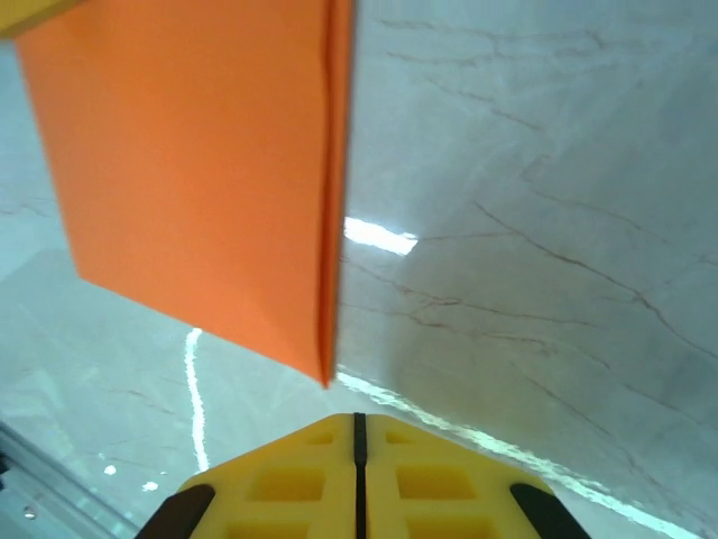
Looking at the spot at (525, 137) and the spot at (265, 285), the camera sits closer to the spot at (525, 137).
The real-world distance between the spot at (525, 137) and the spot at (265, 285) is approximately 2.5 inches.
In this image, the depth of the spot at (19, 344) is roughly 7.4 inches.
